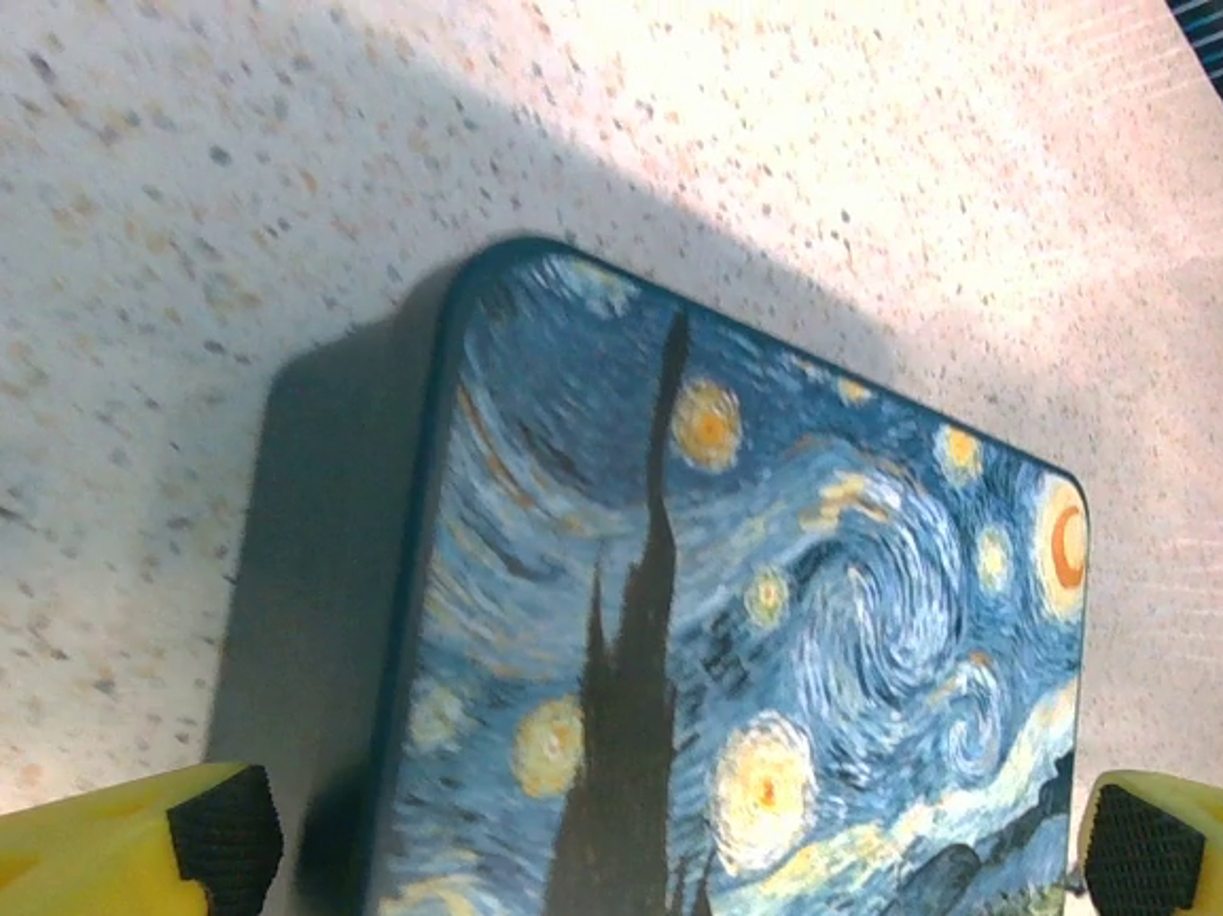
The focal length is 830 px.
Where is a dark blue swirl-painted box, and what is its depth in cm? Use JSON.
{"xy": [653, 652], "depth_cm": 10.8}
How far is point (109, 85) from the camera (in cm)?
13.1
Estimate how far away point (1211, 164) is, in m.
0.523
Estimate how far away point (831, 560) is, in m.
0.133
